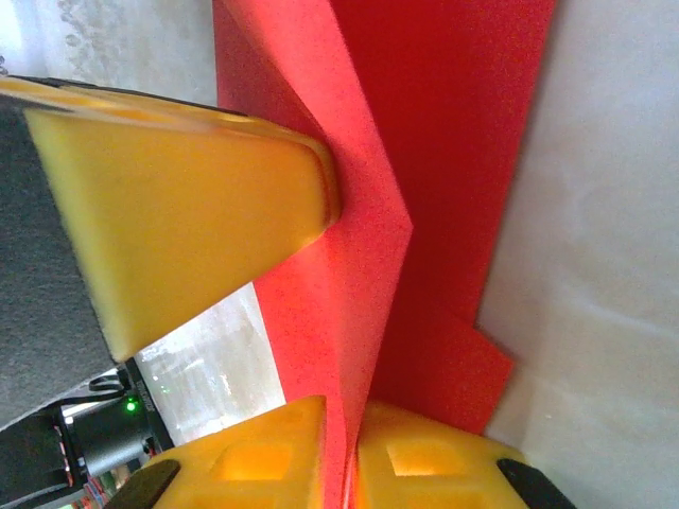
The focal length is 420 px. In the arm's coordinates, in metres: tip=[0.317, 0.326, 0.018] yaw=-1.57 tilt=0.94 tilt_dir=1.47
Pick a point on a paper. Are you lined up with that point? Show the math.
Paper: pixel (445, 159)
Where the gripper would land if lowered straight down: (351, 411)
Offset right in the picture ~ 0.018 m
Offset up in the picture ~ 0.058 m
Picture right, in the arm's axes = (cos(yaw), sin(yaw)) = (cos(-1.57), sin(-1.57)) = (0.001, -1.000)
Picture up, in the arm's axes = (-sin(yaw), cos(yaw)) = (1.000, 0.001)
Move = offset right * picture right + offset up * picture up = 0.018 * (0.001, -1.000) + 0.058 * (1.000, 0.001) = (0.058, -0.018) m
Target = tip + move = (0.317, 0.326) + (0.058, -0.018) = (0.375, 0.308) m
Distance to move = sqrt(0.058**2 + (-0.018)**2) = 0.061 m
Lined up (within 0.02 m)? 0.061 >= 0.02, so no
